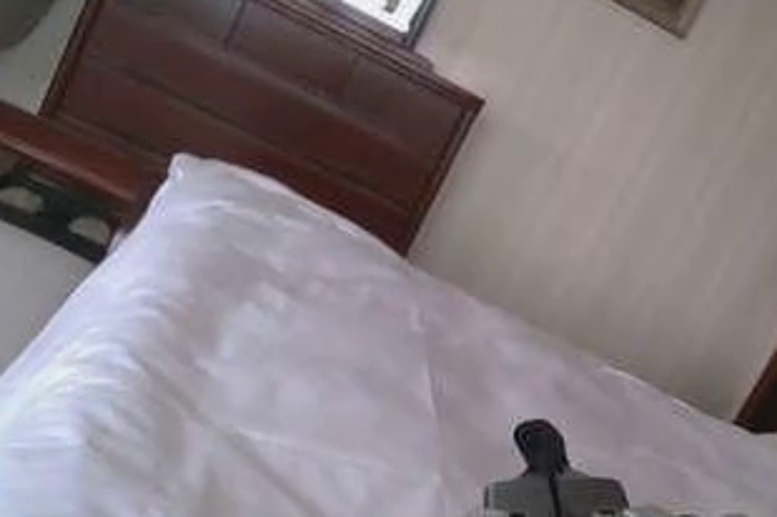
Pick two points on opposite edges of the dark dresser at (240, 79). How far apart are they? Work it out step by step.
Physical size ~ 114.6 cm
Edge pixels: (81, 16), (449, 162)
Size in the image = sqrt((449 - 81)**2 + (162 - 16)**2) = 396 px
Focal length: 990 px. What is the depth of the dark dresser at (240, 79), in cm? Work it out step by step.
Distance = focal length * physical size / size in the image = 990 * 114.6 / 396 = 286.5 cm
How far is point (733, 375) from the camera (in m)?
3.96
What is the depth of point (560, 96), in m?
3.58
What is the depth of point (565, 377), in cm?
136.9
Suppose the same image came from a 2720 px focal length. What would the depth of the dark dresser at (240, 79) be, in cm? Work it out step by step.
Distance = focal length * physical size / size in the image = 2720 * 114.6 / 396 = 787.2 cm
